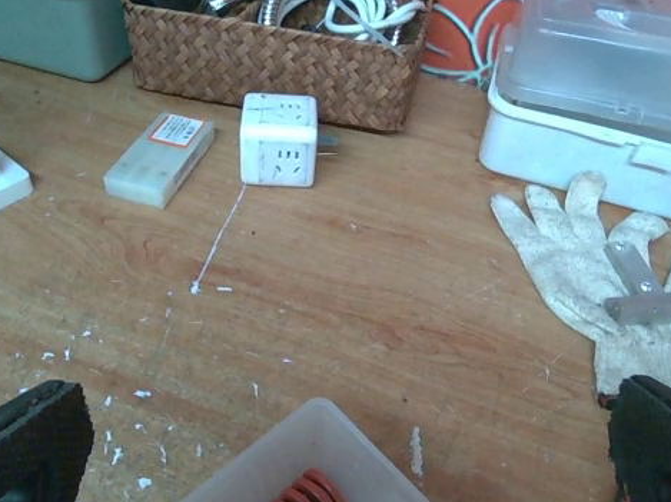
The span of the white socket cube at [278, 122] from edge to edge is 5.6 cm.
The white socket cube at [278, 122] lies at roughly 41.5 cm from the camera.
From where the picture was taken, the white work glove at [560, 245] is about 42.6 cm away.
